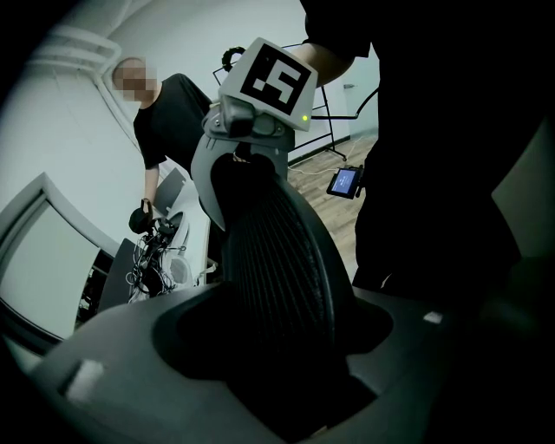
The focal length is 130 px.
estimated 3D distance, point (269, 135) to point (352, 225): 1413 millimetres
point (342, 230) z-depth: 1297 millimetres
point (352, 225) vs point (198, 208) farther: Point (352, 225)
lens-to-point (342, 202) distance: 1480 millimetres
